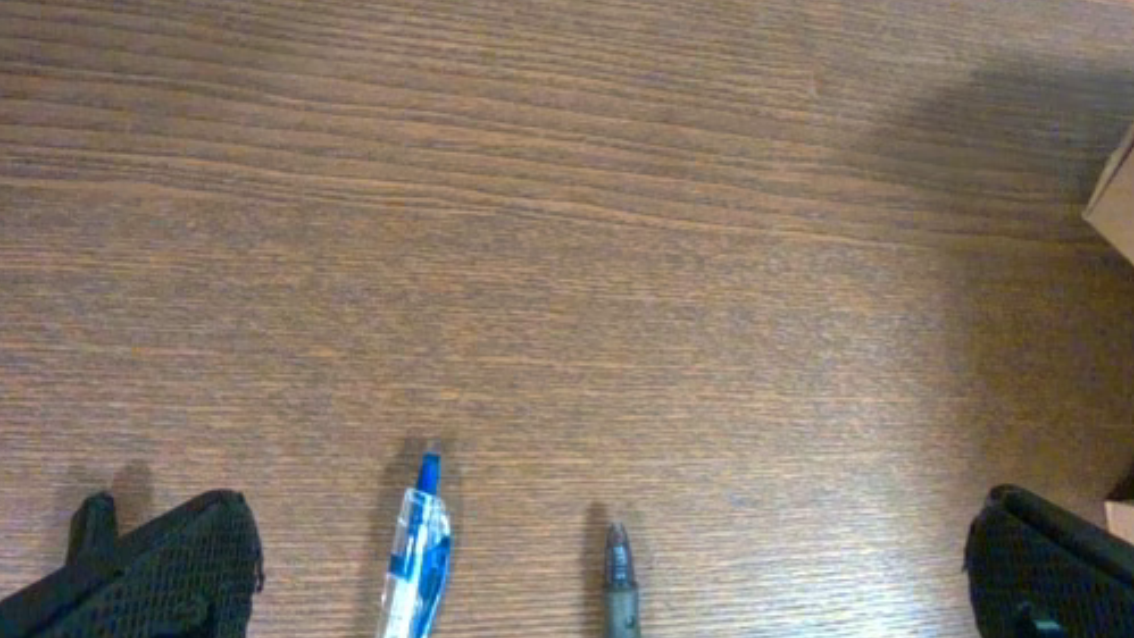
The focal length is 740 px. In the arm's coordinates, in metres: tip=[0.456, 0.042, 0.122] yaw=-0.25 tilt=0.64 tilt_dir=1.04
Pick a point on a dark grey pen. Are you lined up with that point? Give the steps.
Dark grey pen: at (626, 627)
Spot straight below the gripper: (534, 443)
Offset right in the picture ≈ 0.028 m
Offset up in the picture ≈ -0.052 m
Picture right, in the arm's axes = (cos(yaw), sin(yaw)) = (cos(-0.25), sin(-0.25)) = (0.969, -0.247)
Picture up, in the arm's axes = (-sin(yaw), cos(yaw)) = (0.247, 0.969)
Move = offset right · picture right + offset up · picture up = 0.028 · (0.969, -0.247) + (-0.052) · (0.247, 0.969) = (0.014, -0.057) m
New position = tip + move = (0.456, 0.042) + (0.014, -0.057) = (0.470, -0.015) m
Distance to move = √(0.014² + (-0.057)²) = 0.059 m
Lined up (within 0.02 m)? 0.059 ≥ 0.02, so no
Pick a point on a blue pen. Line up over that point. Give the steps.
Blue pen: at (419, 575)
Spot straight below the gripper: (534, 443)
Offset right in the picture ≈ -0.031 m
Offset up in the picture ≈ -0.035 m
Picture right, in the arm's axes = (cos(yaw), sin(yaw)) = (cos(-0.25), sin(-0.25)) = (0.969, -0.247)
Picture up, in the arm's axes = (-sin(yaw), cos(yaw)) = (0.247, 0.969)
Move = offset right · picture right + offset up · picture up = -0.031 · (0.969, -0.247) + (-0.035) · (0.247, 0.969) = (-0.039, -0.026) m
New position = tip + move = (0.456, 0.042) + (-0.039, -0.026) = (0.417, 0.016) m
Distance to move = √((-0.039)² + (-0.026)²) = 0.047 m
Lined up to begin with (within 0.02 m)? 0.047 ≥ 0.02, so no
